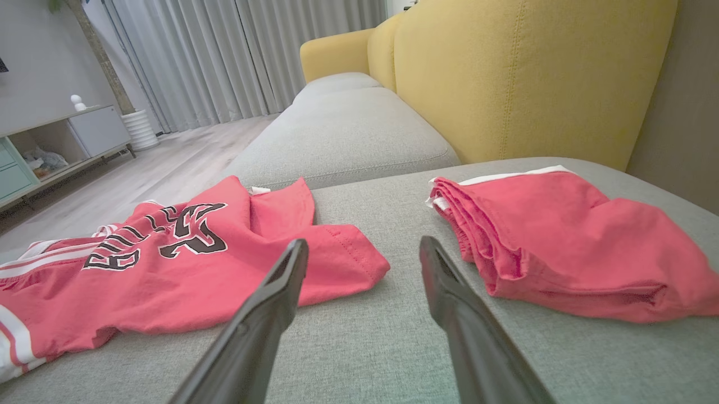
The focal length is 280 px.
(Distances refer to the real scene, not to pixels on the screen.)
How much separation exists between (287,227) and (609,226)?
0.887 feet

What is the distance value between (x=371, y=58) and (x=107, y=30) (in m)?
2.772

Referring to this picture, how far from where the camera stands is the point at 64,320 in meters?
0.208

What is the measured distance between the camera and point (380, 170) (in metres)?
0.557

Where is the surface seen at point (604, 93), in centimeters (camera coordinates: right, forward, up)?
(42.4, 46.3, 22.8)

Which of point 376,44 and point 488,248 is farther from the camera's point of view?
point 376,44

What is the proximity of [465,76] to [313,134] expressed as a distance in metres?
0.369

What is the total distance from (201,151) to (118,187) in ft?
2.159

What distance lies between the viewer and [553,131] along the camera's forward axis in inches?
19.57

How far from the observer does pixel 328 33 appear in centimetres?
301.5

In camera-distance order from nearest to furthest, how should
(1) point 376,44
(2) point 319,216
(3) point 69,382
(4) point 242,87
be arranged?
(3) point 69,382, (2) point 319,216, (1) point 376,44, (4) point 242,87

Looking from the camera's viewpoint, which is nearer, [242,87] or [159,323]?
[159,323]

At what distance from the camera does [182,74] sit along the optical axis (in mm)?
3086

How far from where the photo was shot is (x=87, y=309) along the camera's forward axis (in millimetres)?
218

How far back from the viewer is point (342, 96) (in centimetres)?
119.2

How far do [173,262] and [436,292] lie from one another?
278mm

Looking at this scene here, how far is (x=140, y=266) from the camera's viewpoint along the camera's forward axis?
9.48 inches

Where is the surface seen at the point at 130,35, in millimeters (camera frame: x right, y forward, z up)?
(-2475, 2838, 2044)

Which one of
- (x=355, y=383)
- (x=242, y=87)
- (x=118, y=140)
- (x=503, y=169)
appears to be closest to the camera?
(x=355, y=383)

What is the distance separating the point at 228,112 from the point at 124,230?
11.798ft

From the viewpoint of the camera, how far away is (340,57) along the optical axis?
7.933 feet

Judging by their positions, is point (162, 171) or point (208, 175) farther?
point (162, 171)

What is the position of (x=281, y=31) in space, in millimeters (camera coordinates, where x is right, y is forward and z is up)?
(-860, 2965, 2110)
